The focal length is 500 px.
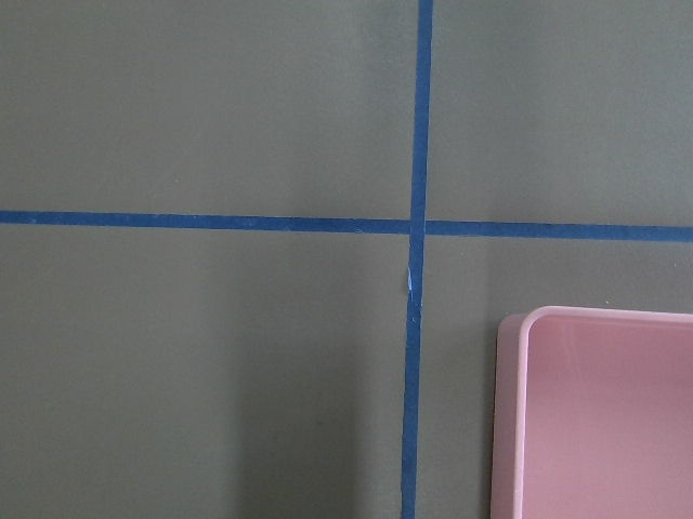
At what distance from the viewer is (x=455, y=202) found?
349 mm

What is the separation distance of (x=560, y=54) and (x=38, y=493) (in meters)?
0.490

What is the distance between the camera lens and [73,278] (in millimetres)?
373

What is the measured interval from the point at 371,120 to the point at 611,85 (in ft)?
0.541

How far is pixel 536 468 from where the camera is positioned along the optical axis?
0.332 meters

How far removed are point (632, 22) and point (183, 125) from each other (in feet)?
1.067

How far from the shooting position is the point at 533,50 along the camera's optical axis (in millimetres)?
348

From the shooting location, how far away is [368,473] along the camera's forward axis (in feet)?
1.130

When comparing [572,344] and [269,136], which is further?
[269,136]

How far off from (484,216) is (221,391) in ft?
0.732

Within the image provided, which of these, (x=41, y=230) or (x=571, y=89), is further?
(x=41, y=230)

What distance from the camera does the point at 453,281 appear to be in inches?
13.62

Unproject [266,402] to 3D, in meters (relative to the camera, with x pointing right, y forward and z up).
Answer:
(-0.057, 0.354, -0.103)

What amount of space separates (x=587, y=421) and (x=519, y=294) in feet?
0.307

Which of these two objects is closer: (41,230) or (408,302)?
(408,302)

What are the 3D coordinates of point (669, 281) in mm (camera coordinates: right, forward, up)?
(214, 332, -16)

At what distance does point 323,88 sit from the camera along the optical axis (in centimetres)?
36.2

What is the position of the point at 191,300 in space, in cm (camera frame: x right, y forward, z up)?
(-11.4, 36.4, -3.1)

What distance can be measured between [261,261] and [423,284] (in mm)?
117

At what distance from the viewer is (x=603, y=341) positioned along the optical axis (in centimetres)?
33.2

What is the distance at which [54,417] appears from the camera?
369 mm
